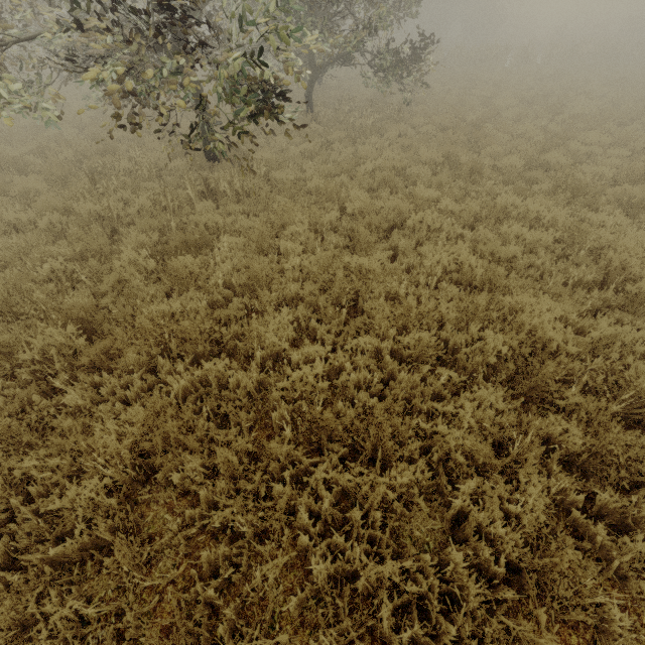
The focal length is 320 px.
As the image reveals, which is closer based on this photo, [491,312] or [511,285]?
[491,312]

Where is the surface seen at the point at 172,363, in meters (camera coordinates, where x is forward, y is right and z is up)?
(4.04, -1.87, -0.51)

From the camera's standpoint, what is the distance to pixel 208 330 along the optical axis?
418 centimetres

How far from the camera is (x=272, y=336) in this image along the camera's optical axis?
429 centimetres

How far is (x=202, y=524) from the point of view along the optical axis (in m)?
3.01

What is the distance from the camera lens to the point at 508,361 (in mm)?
3934

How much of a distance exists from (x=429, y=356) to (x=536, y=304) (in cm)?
173

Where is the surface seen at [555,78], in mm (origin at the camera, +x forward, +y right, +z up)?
(20922, 15136, 15855)

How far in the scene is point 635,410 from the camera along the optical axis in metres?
3.58

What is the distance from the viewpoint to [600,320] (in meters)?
4.38

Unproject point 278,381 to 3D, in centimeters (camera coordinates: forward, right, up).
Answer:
(412, -56, -75)

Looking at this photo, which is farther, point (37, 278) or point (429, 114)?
point (429, 114)

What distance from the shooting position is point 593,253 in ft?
19.8

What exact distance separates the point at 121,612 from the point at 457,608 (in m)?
2.67

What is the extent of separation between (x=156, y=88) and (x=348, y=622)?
23.4 ft

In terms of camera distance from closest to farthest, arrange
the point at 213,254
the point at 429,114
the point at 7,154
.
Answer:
the point at 213,254, the point at 7,154, the point at 429,114

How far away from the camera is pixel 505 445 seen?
10.8 ft

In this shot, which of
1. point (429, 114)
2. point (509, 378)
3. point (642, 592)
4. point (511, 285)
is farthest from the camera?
point (429, 114)

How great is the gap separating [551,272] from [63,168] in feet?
38.3

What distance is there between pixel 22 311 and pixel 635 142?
16.2 metres

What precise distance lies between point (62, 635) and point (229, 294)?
4015 millimetres

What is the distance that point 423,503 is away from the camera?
9.38 ft

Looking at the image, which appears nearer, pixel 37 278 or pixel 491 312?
pixel 491 312
